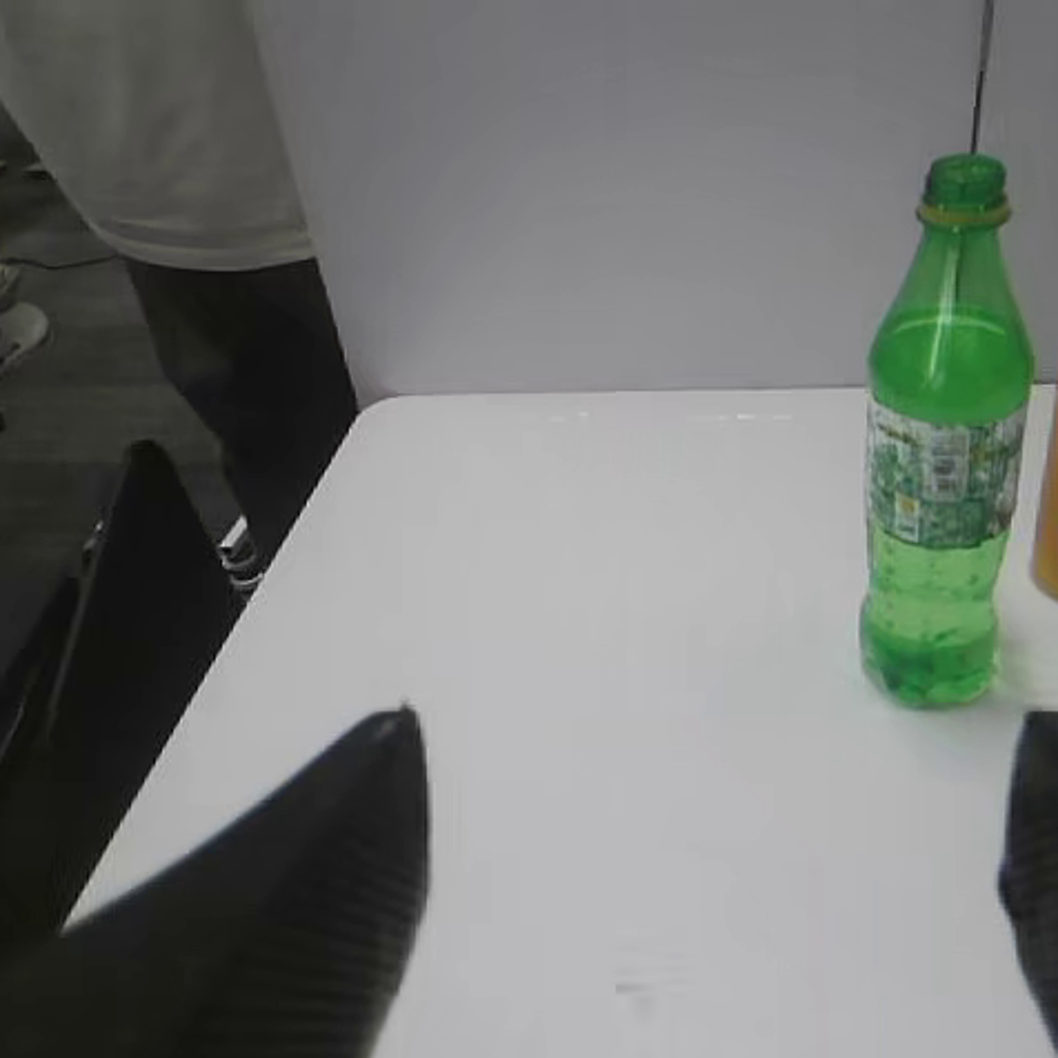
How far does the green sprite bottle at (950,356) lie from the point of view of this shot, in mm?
roughly 387mm

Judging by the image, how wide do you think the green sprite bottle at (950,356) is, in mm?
roughly 55mm

